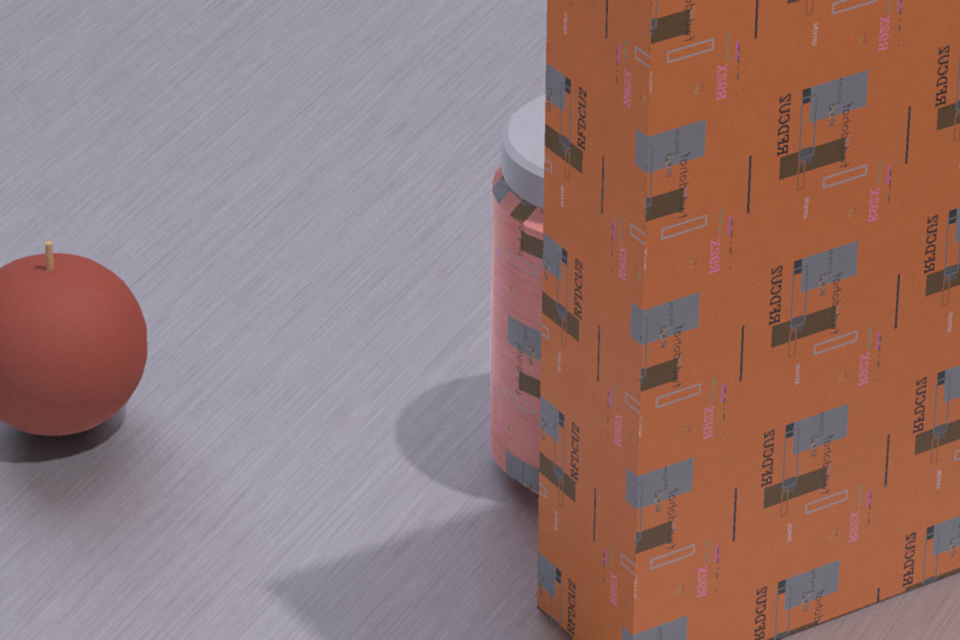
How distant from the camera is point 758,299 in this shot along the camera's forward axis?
4.383ft

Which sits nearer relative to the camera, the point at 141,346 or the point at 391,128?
the point at 141,346

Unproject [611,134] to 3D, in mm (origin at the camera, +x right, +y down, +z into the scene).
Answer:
(38, -54, 1299)

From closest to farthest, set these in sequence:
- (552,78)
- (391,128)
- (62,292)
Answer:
1. (552,78)
2. (62,292)
3. (391,128)

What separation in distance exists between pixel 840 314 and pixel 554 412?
0.09m

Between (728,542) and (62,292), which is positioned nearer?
(728,542)

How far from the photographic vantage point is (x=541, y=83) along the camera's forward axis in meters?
1.73

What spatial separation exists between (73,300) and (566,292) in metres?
0.21

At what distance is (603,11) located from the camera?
4.212ft

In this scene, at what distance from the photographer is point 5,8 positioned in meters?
1.78

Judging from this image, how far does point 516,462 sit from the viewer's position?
1472 millimetres

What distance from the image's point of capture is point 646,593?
1367mm

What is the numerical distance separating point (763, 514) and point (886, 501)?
4.9cm

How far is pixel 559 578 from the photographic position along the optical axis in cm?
140.3

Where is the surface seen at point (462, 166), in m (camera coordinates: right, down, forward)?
(-0.007, -0.057, 1.671)

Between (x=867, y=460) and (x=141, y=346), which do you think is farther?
(x=141, y=346)

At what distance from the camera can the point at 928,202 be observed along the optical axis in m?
1.36

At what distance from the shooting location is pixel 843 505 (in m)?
1.40

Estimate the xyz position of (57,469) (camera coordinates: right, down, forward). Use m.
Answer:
(-0.141, 0.050, 1.491)

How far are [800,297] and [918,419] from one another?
7.7 centimetres

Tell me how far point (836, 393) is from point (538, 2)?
0.45 m

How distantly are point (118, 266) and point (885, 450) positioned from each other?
33.7 cm

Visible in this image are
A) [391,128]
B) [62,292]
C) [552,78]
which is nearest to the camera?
[552,78]
